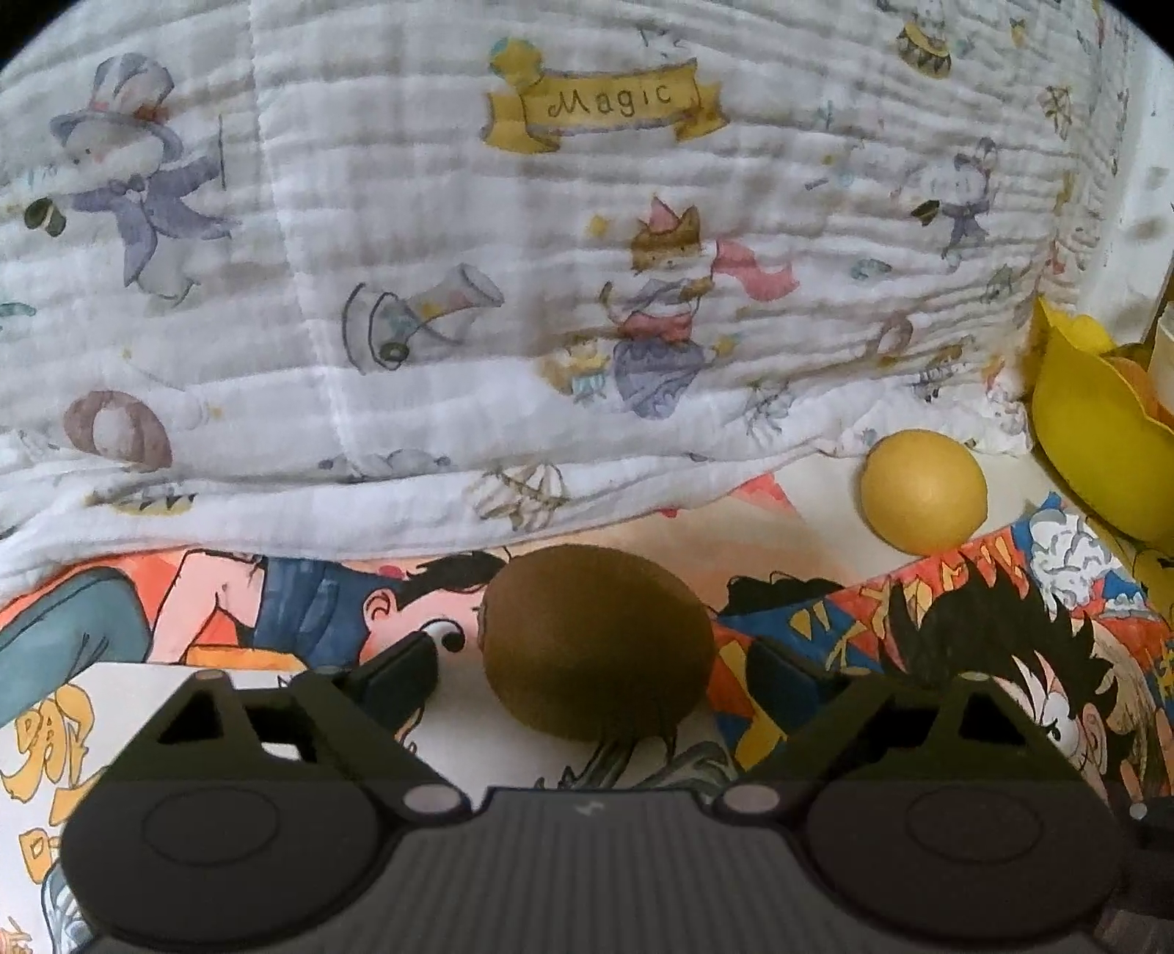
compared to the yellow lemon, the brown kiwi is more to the left in this shot.
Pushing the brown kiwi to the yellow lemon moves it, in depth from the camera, farther
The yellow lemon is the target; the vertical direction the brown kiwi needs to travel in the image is up.
